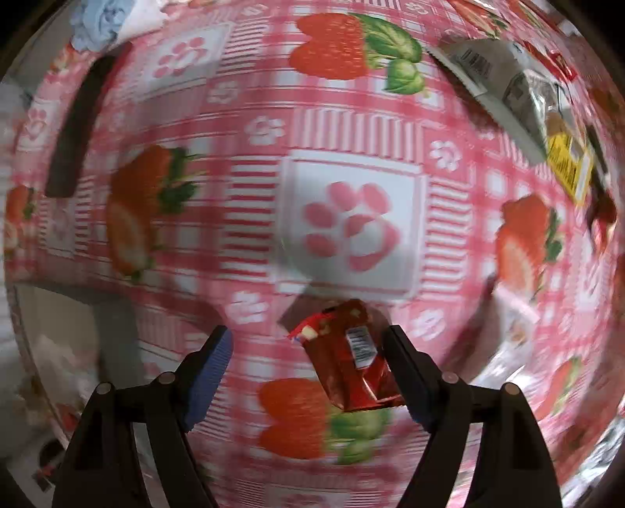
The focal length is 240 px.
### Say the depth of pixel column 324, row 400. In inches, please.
4.5 inches

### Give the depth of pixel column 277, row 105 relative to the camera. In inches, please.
3.9 inches

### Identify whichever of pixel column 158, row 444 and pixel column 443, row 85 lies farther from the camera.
pixel column 443, row 85

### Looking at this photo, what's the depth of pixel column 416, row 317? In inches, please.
4.2 inches

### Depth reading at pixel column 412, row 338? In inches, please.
4.3 inches

